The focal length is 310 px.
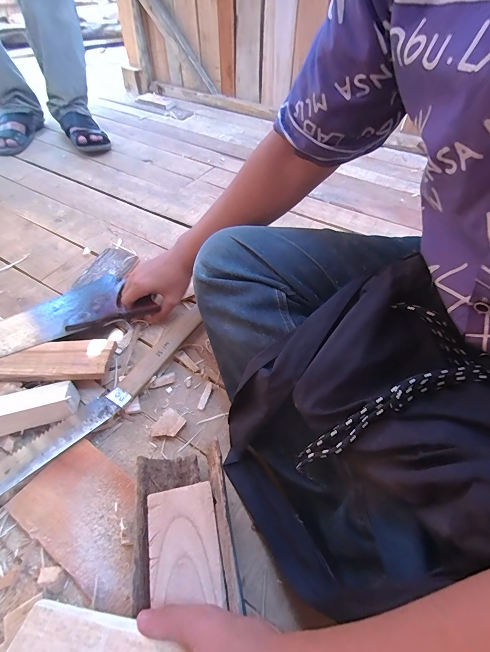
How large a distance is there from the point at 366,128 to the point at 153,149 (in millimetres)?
841

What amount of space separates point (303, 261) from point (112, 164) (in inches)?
32.84

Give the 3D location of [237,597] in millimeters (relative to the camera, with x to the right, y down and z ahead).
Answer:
(-6, 221, 249)

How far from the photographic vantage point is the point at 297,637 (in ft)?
0.642

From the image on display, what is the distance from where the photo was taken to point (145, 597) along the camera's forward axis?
25.3cm

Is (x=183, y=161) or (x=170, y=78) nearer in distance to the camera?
(x=183, y=161)

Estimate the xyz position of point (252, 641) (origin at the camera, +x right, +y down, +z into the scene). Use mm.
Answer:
(5, 208, 201)

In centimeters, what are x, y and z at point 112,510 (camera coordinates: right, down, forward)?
(-14.1, 19.7, 32.7)

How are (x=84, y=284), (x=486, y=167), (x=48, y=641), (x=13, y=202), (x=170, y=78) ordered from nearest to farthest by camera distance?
1. (x=486, y=167)
2. (x=48, y=641)
3. (x=84, y=284)
4. (x=13, y=202)
5. (x=170, y=78)

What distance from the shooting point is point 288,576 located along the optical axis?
30.5 cm

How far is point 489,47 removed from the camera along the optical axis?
155 mm

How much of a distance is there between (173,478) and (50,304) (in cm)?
35.3

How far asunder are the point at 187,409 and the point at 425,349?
0.298m

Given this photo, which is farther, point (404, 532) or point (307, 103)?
point (307, 103)

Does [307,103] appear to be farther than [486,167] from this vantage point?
Yes

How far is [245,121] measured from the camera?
1131 millimetres

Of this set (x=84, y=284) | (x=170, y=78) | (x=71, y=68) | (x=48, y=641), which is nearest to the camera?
(x=48, y=641)

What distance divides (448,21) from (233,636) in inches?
15.89

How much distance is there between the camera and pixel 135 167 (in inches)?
34.71

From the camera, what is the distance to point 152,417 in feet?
1.368

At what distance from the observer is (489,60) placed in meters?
0.155

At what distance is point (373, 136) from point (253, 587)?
1.568ft

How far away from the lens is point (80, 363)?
41.4 cm
